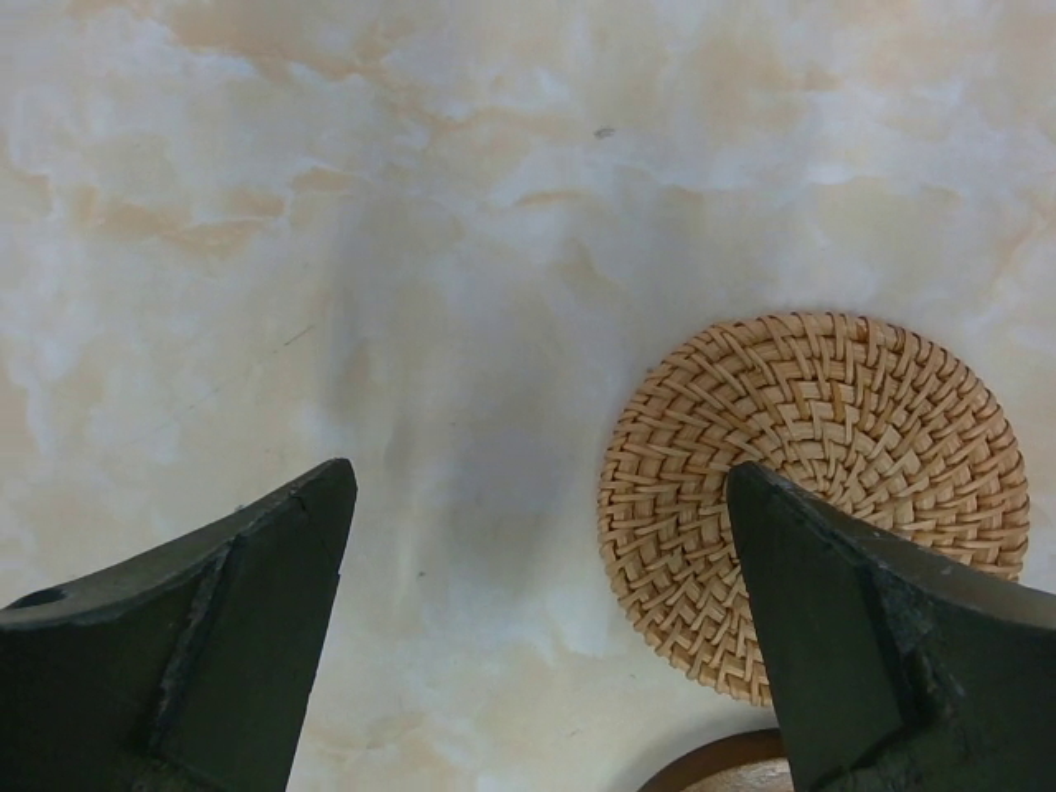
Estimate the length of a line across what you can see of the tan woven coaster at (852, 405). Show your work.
True size: about 9.7 cm
Edge pixels: (611, 580), (985, 389)
Size in pixels = sqrt((985 - 611)^2 + (580 - 389)^2) = 420 px
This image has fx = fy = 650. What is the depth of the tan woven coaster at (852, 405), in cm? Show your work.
Distance from the camera = focal length * true size / size in pixels = 650 * 9.7 / 420 = 15.0 cm
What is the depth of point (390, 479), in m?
0.165
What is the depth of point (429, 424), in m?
0.162
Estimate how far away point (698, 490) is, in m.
0.153
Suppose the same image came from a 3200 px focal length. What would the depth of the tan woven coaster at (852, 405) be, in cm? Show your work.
Distance from the camera = focal length * true size / size in pixels = 3200 * 9.7 / 420 = 73.9 cm
